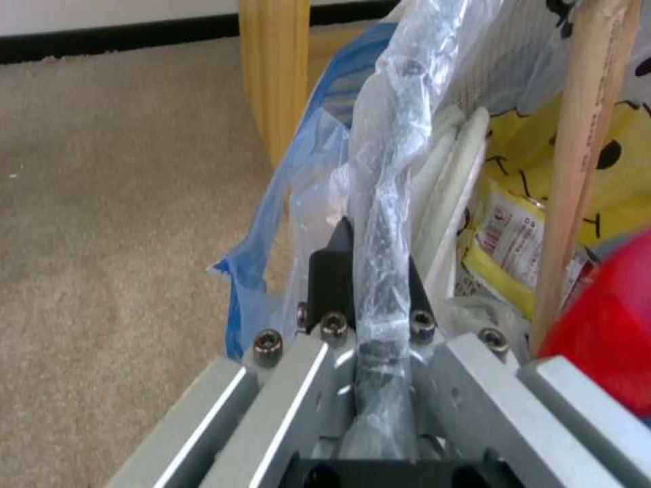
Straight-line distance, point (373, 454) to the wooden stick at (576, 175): 5.0 inches.
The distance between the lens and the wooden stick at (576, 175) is 5.5 inches.
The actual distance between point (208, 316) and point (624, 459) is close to 20.5 inches.
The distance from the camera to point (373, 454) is 3.4 inches.
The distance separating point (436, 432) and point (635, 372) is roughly 3.5 inches.
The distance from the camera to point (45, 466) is 15.6 inches.
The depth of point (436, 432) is 3.6 inches.
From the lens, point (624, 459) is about 2.4 inches away.
